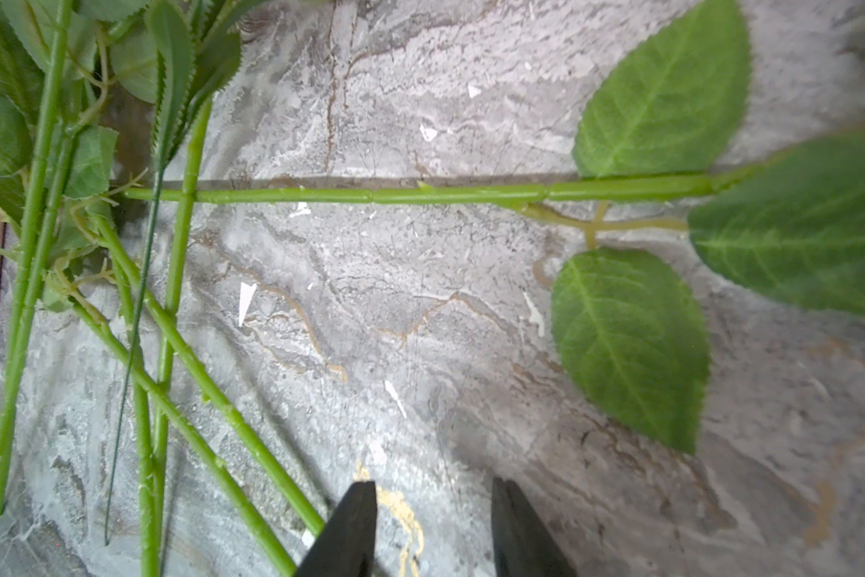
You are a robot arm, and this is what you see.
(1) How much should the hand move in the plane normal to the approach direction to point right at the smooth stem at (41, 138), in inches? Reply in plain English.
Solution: To line the gripper up with the smooth stem at (41, 138) in its own frame, it should move 7.2 inches to the left and 2.8 inches up.
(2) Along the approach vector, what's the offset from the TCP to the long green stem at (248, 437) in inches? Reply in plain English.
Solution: The approach-axis offset between the TCP and the long green stem at (248, 437) is 1.6 inches.
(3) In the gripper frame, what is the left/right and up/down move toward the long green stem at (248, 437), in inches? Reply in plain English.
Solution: To center the long green stem at (248, 437) on the tool axis, the gripper moves 2.9 inches to the left and 0.9 inches down.
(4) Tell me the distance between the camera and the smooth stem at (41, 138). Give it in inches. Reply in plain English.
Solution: The z-distance from the camera to the smooth stem at (41, 138) is 6.6 inches.
